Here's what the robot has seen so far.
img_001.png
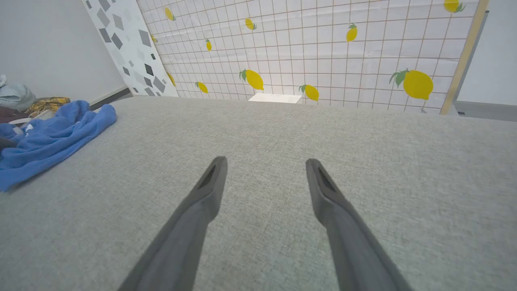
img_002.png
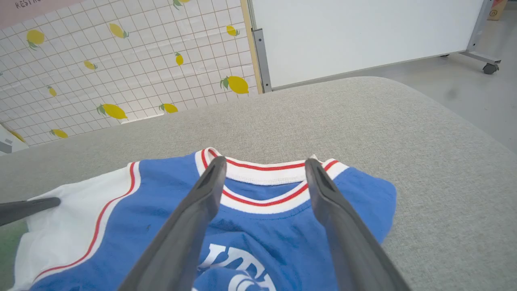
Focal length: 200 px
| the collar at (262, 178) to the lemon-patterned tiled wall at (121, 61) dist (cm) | 87.3 |
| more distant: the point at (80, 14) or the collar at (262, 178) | point at (80, 14) |
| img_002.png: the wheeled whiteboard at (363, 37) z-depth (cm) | 98.3 |
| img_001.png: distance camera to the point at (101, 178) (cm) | 20.6 |
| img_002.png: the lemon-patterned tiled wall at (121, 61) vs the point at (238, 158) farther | lemon-patterned tiled wall at (121, 61) |
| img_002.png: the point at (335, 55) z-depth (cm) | 102.7 |
